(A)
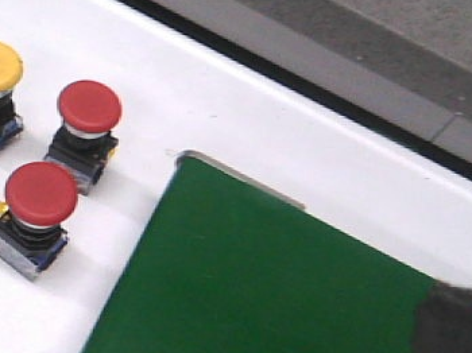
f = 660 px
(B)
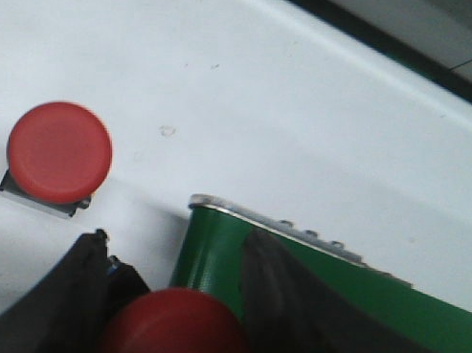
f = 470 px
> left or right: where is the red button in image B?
Left.
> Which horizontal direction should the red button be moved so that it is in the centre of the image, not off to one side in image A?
Right.
